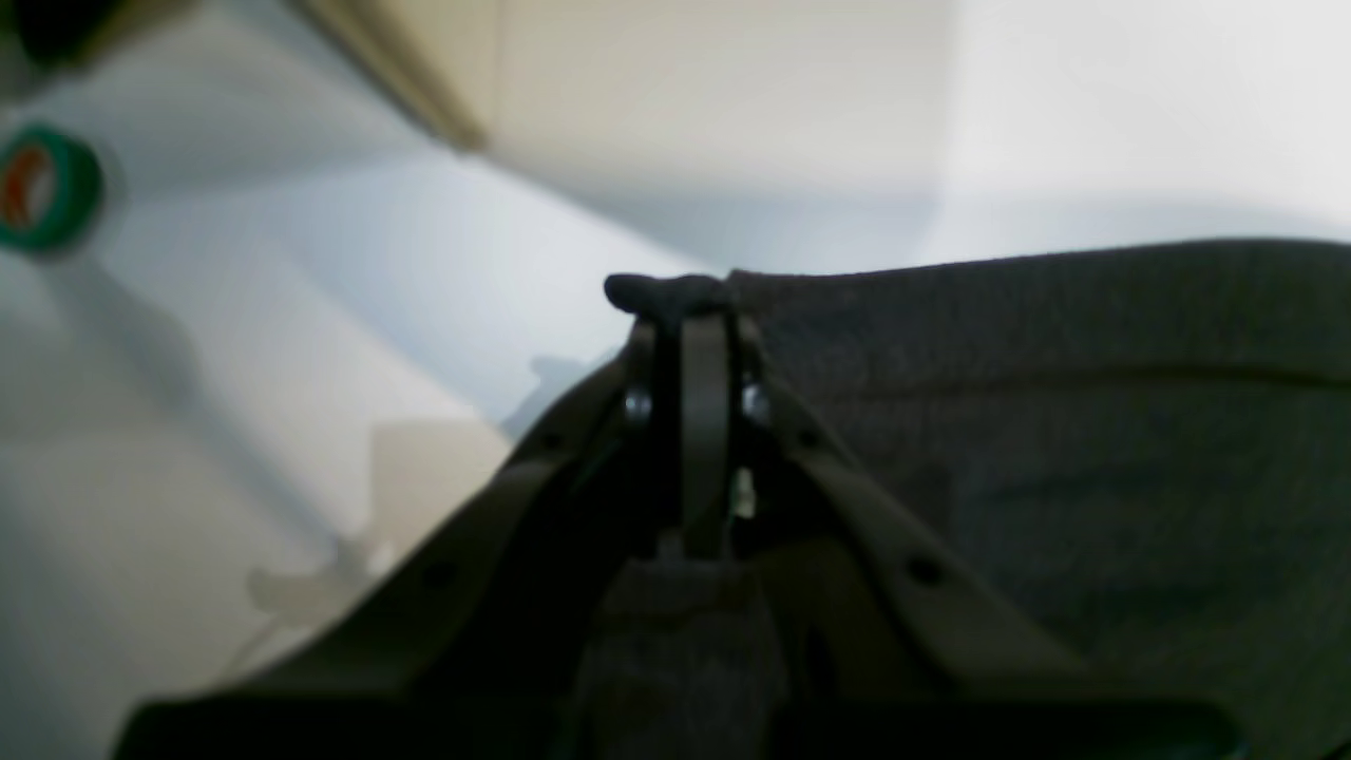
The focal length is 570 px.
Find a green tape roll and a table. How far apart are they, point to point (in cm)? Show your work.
Green tape roll: at (42, 188), depth ≈ 22.3 cm
Table: at (318, 348), depth ≈ 21.9 cm
Gap in the image plane ≈ 13.3 cm
Depth gap = 22.3 − 21.9 = 0.4 cm
Total distance = √(gap in the image plane² + depth gap²) = √(13.3² + 0.4²) = 13.3 cm
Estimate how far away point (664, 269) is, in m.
0.206
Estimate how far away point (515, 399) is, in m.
0.212
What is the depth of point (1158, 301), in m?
0.179
